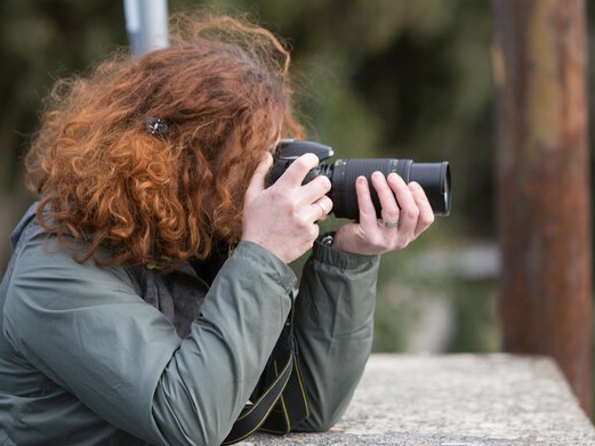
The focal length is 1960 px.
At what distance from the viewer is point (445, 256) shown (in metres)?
17.4

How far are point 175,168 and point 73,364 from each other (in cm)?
51

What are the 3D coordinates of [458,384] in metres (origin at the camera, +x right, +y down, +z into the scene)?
(0.51, 0.51, 6.20)

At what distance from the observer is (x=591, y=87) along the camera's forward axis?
19.4 m

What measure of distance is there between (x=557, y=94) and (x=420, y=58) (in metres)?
12.1

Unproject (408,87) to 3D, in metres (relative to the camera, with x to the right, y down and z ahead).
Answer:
(1.14, -1.40, 20.22)

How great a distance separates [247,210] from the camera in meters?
3.77

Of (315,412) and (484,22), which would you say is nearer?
(315,412)

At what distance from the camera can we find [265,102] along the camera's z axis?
13.2 ft

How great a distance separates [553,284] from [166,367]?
432 cm

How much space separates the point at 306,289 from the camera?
429 centimetres

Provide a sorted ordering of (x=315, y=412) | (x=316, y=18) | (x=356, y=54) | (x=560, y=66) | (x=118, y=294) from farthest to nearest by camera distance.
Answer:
(x=356, y=54), (x=316, y=18), (x=560, y=66), (x=315, y=412), (x=118, y=294)

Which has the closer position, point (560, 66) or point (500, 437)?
point (500, 437)

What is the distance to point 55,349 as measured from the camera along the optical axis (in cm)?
351

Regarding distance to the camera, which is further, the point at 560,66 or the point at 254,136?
the point at 560,66

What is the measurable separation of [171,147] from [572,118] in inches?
157

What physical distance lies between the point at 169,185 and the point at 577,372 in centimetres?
441

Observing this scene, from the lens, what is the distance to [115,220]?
3.69 m

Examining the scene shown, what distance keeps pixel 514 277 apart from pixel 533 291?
0.13m

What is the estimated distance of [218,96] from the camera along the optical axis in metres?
3.92

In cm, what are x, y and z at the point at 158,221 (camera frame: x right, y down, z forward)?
(-27, 0, 374)

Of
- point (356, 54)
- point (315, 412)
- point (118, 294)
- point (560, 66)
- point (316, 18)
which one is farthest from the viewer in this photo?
point (356, 54)

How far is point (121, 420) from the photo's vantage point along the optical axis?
3.53 meters
